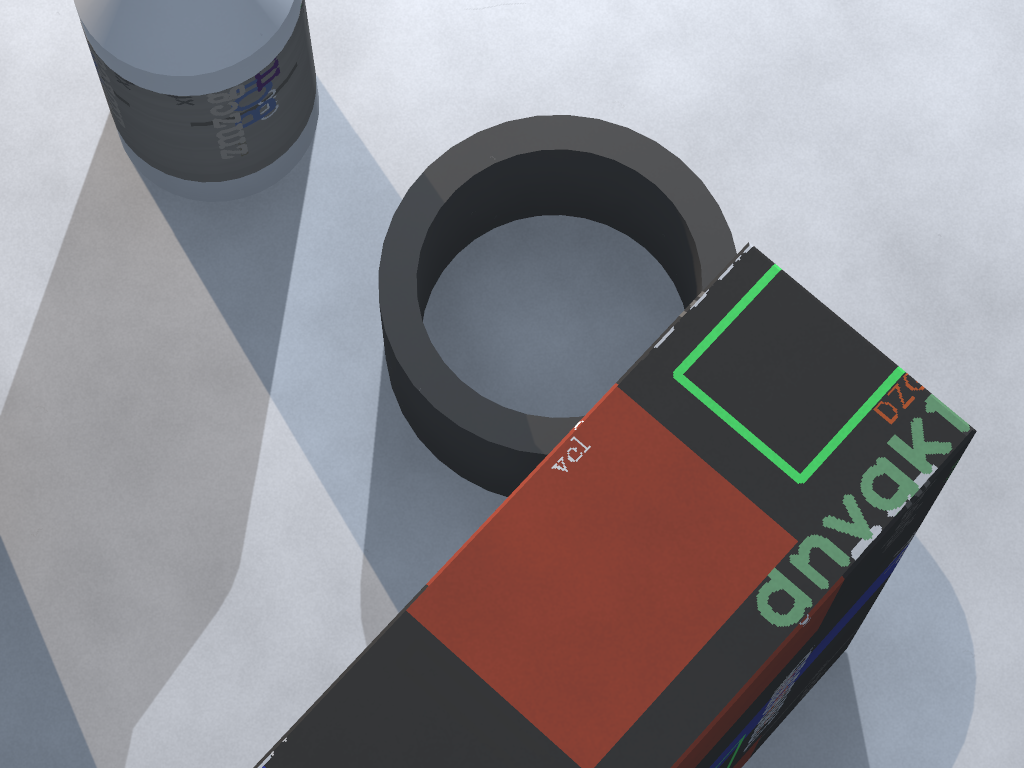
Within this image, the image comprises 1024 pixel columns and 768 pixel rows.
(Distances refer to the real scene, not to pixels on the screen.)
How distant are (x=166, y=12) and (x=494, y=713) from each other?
238 millimetres

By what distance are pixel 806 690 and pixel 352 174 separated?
19.8cm

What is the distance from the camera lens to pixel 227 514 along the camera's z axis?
2.408 ft

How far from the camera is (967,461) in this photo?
2.429ft

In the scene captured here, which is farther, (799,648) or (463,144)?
(463,144)

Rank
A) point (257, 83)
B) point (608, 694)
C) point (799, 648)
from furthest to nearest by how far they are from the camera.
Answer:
point (257, 83) > point (799, 648) > point (608, 694)

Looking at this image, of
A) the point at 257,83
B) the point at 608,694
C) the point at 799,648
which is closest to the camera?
the point at 608,694

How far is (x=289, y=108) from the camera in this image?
0.730 meters

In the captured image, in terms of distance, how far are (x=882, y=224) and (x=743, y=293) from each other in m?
0.233

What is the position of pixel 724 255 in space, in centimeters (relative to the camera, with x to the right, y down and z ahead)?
(5.7, -3.4, 70.7)

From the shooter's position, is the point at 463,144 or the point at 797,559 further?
the point at 463,144

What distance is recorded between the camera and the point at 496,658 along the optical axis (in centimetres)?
51.4

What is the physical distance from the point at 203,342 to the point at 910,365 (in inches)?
7.86

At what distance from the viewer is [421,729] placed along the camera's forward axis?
0.510m

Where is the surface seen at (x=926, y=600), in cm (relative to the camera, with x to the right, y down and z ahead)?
(11.4, 5.9, 72.8)

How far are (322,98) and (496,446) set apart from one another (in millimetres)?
137

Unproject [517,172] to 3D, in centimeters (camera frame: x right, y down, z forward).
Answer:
(0.2, -5.8, 72.8)

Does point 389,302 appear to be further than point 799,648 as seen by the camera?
Yes

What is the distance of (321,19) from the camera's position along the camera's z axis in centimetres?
78.1

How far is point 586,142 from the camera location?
0.717 m

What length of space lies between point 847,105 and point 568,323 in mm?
106

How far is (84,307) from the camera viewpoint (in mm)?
752

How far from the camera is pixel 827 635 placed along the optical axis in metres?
0.606
